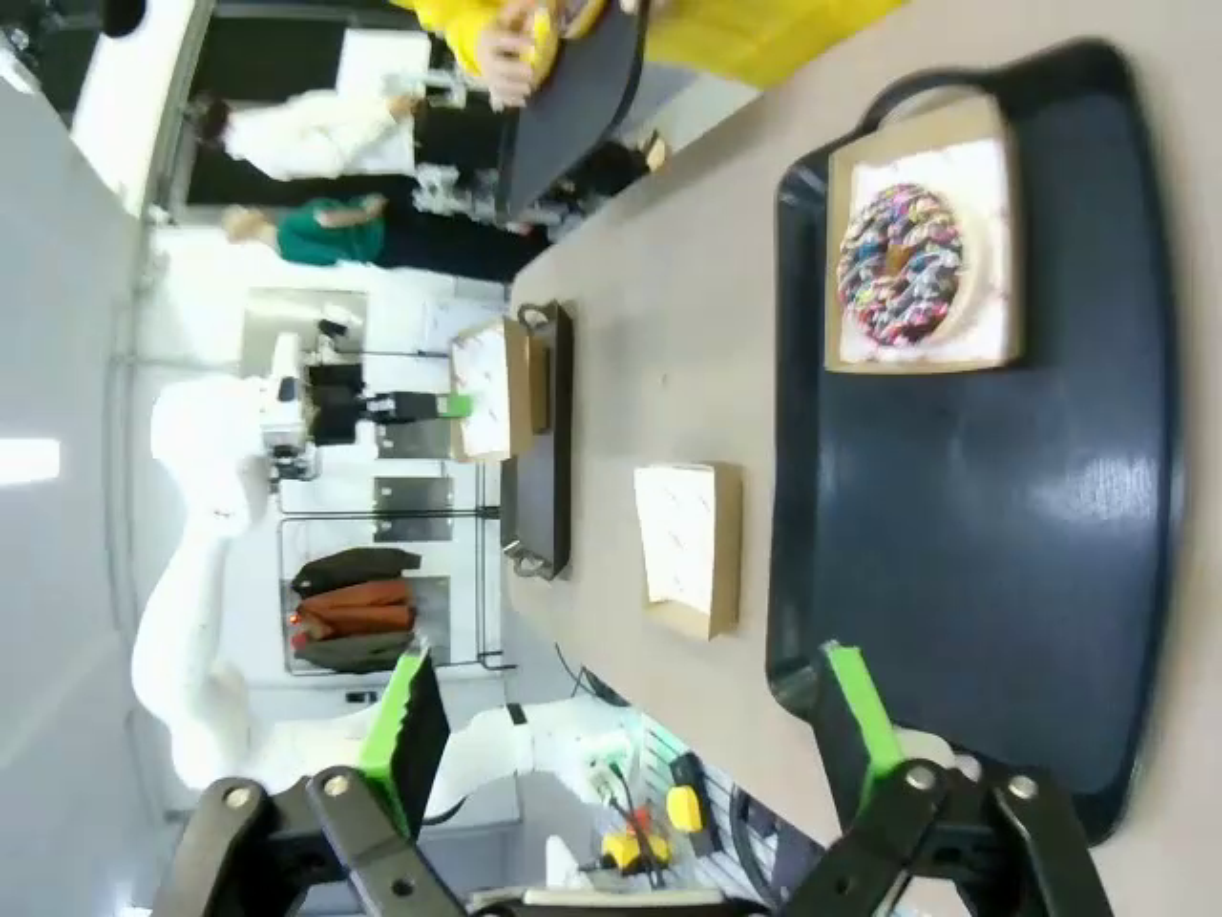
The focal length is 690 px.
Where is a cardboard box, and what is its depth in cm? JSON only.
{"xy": [489, 354], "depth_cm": 71.0}
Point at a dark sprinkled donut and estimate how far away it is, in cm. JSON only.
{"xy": [902, 249], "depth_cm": 33.6}
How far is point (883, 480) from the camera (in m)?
0.410
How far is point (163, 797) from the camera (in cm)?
352.4
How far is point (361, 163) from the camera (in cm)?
218.5
